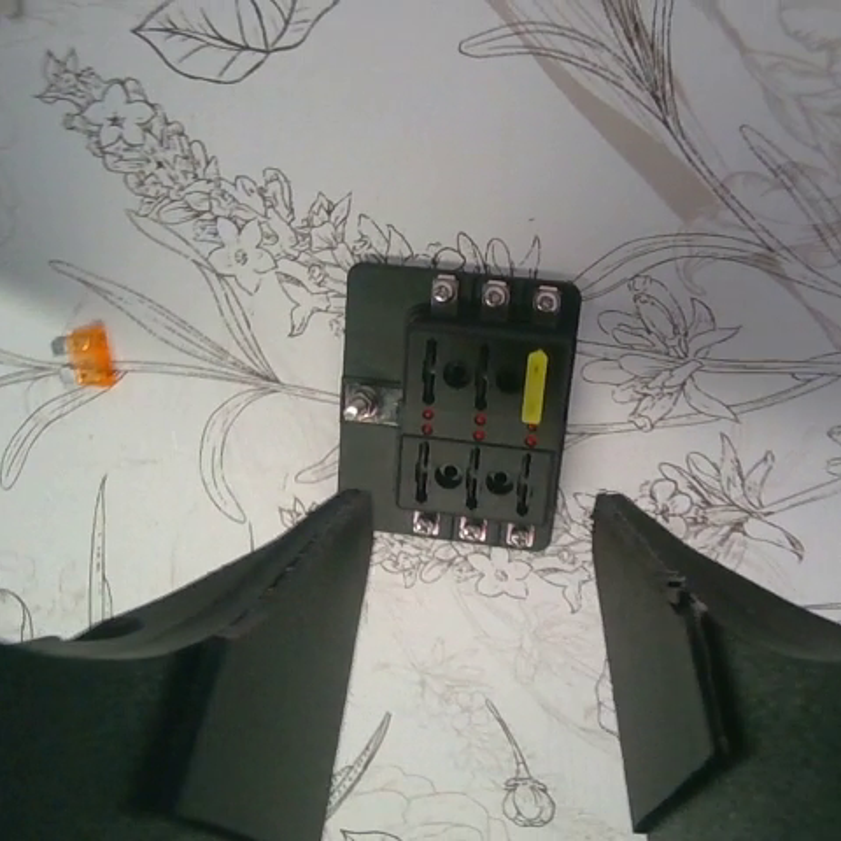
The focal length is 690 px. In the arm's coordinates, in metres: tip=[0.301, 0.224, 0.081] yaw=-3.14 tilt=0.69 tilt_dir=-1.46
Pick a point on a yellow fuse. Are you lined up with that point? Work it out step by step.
Yellow fuse: pixel (535, 363)
Where the gripper would land if lowered vertically: (489, 453)
Offset right in the image ≈ 0.013 m
Offset up in the image ≈ 0.027 m
Image right, in the arm's axes = (cos(yaw), sin(yaw)) = (cos(-3.14), sin(-3.14)) = (-1.000, -0.002)
Image up, in the arm's axes = (-sin(yaw), cos(yaw)) = (0.002, -1.000)
Move = offset right × image right + offset up × image up = 0.013 × (-1.000, -0.002) + 0.027 × (0.002, -1.000) = (-0.013, -0.027) m
Target = tip + move = (0.301, 0.224) + (-0.013, -0.027) = (0.288, 0.197) m
Length of the move = √((-0.013)² + (-0.027)²) = 0.030 m
Lined up (within 0.02 m)? 0.030 ≥ 0.02, so no
